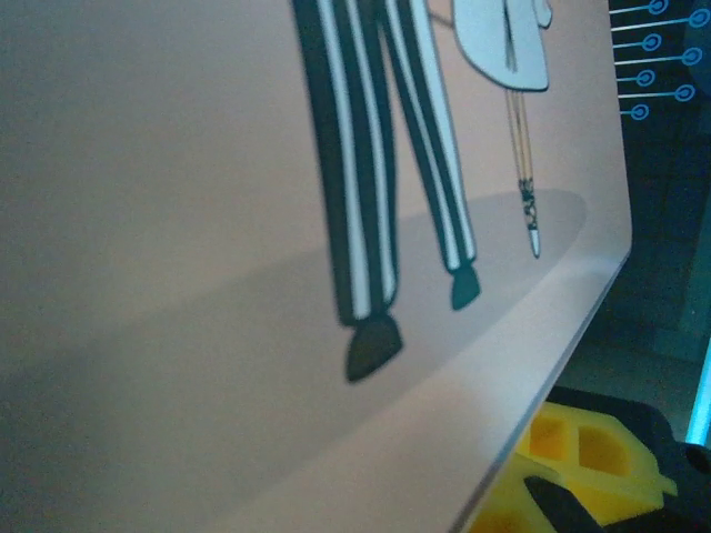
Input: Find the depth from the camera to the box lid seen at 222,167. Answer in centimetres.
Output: 3.4
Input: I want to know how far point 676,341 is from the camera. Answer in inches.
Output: 20.6
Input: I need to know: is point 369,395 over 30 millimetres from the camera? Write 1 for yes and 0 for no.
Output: 1
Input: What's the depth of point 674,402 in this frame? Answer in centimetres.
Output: 53.7
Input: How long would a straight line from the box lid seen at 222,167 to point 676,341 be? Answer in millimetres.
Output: 642
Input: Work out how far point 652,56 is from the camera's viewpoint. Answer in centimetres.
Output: 47.9
